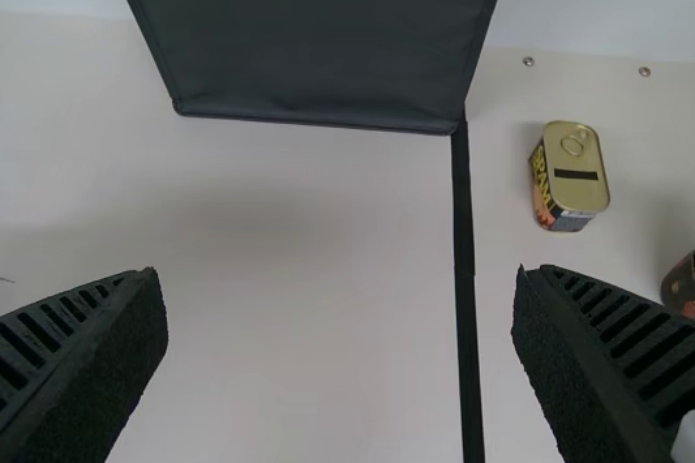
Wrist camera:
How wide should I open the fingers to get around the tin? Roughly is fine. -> 63 mm.
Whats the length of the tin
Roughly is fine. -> 109 mm.
